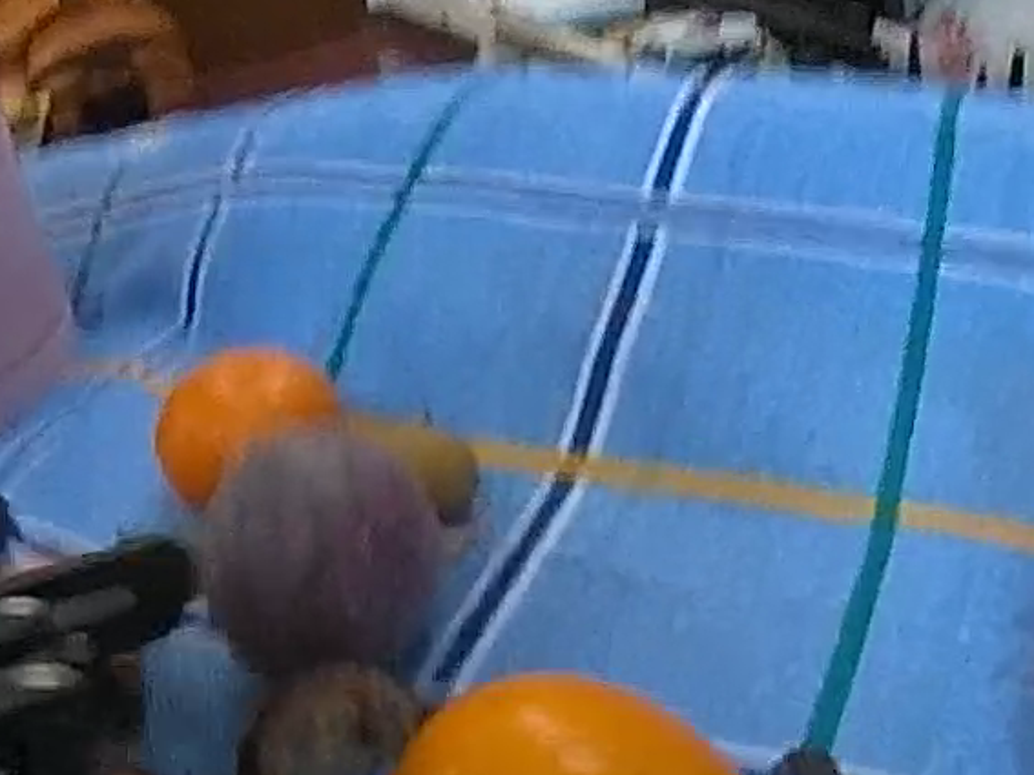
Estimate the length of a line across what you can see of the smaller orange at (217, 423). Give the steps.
True size ≈ 4.5 cm
Edge pixels: (159, 462), (310, 362)
Size in pixels = √((310 - 159)² + (462 - 362)²) = 181 px
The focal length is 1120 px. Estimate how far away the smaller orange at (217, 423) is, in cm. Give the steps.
Depth = focal length × true size / size in pixels = 1120 × 4.5 / 181 = 27.8 cm
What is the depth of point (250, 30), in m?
4.035
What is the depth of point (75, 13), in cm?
315.8
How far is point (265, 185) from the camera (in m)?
0.353
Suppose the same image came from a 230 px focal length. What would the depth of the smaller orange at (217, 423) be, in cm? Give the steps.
Depth = focal length × true size / size in pixels = 230 × 4.5 / 181 = 5.7 cm
